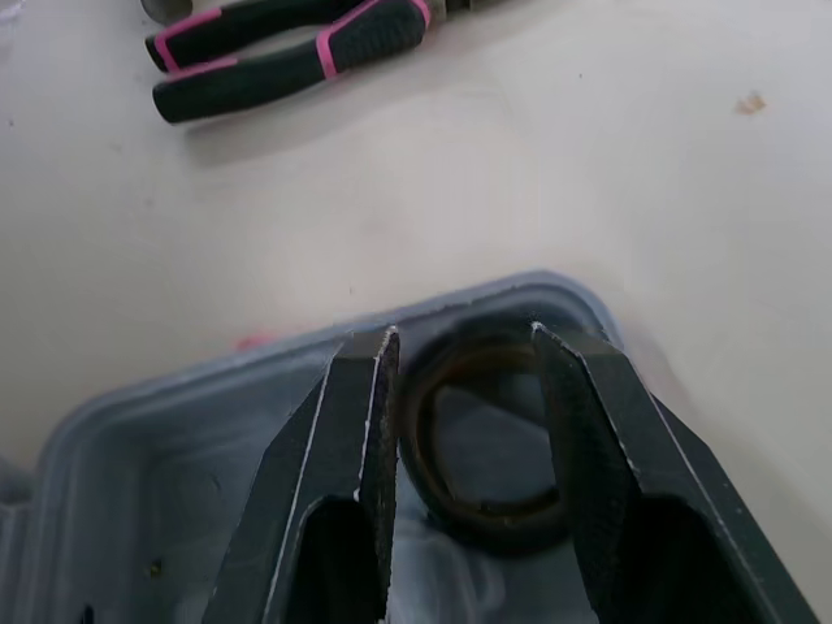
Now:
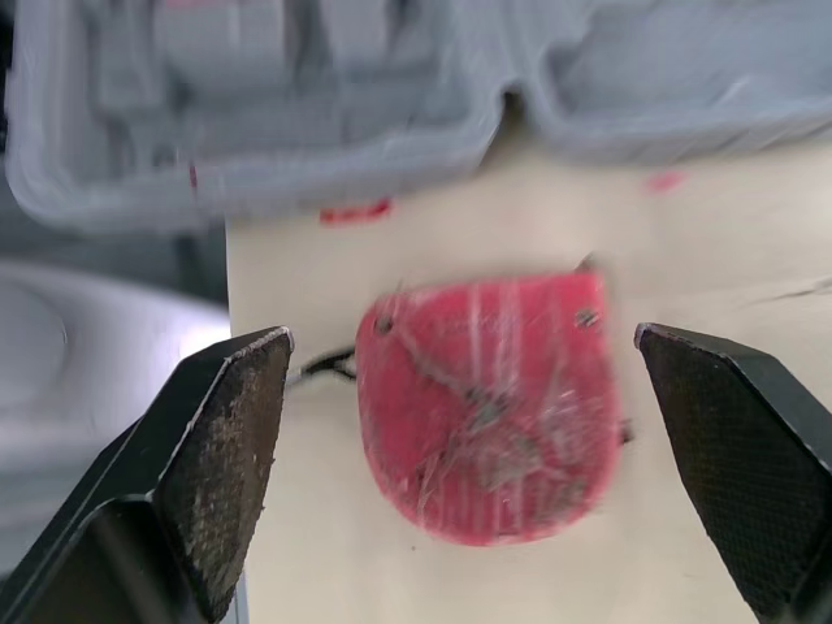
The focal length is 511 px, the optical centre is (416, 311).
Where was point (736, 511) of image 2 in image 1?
on the gripper
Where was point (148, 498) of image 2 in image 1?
on the gripper
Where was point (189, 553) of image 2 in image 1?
on the gripper
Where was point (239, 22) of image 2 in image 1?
out of view
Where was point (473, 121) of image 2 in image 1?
out of view
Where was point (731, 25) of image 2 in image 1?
out of view
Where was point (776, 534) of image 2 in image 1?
on the gripper
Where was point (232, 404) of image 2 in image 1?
on the gripper
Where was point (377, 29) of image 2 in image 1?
out of view
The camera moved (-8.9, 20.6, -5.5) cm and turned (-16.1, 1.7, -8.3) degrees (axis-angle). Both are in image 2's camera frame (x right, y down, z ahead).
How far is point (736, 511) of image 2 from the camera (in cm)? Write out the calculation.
Same point in image 1: it moves with the camera, so can't triangulate
Depth ≈ 7.0 cm
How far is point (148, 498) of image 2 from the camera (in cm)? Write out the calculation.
Same point in image 1: it moves with the camera, so can't triangulate
Depth ≈ 5.4 cm
